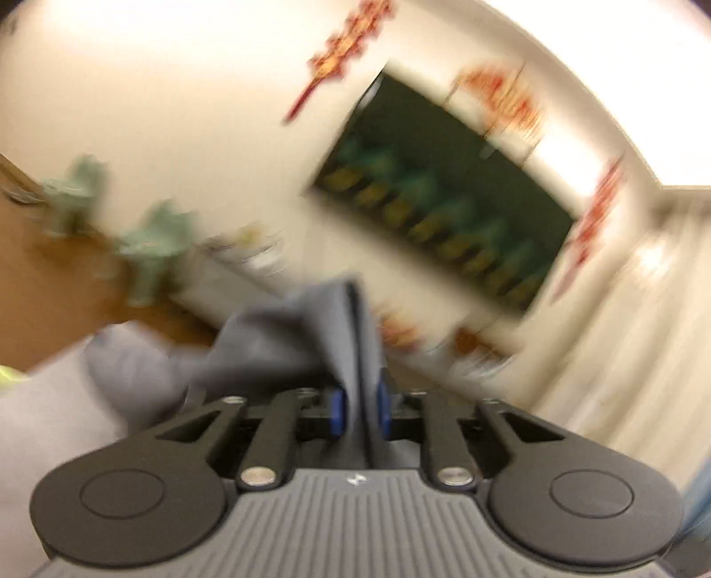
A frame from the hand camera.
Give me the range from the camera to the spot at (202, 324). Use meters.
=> 1.53 m.
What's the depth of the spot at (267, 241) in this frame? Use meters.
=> 1.59 m.
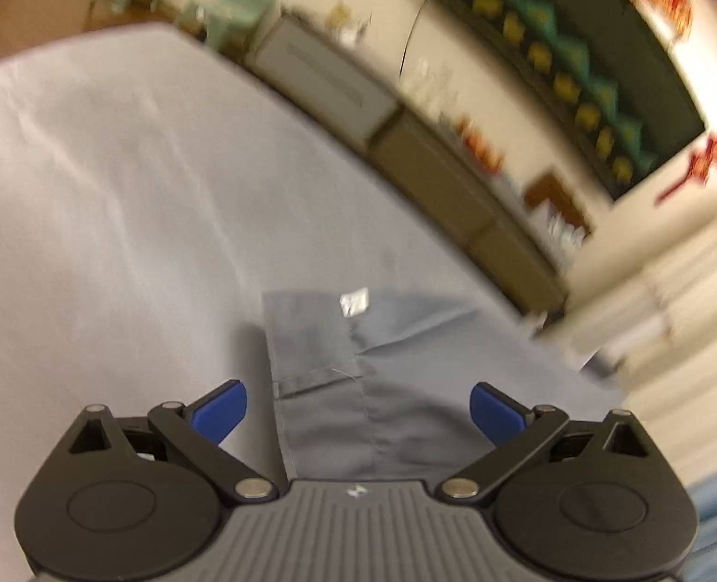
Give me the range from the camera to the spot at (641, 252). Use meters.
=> 1.54 m.
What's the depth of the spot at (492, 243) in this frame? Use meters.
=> 1.39 m.
